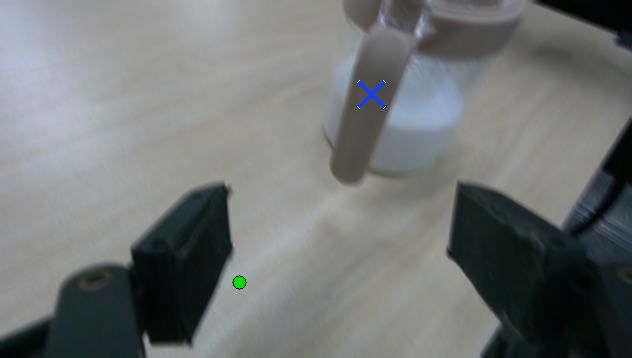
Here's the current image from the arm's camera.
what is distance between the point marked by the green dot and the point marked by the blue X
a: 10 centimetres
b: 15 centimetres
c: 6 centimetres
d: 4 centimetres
a
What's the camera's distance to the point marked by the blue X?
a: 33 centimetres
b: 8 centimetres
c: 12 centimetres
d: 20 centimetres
c
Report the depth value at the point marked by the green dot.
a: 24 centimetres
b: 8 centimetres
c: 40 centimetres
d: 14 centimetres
d
